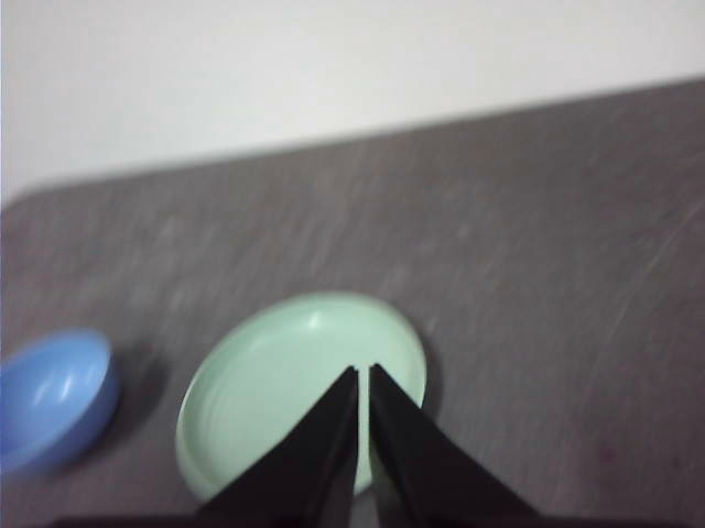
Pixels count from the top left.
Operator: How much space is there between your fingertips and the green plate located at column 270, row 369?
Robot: Approx. 33.5 centimeters
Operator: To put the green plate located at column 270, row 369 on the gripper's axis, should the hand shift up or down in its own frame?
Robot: Down
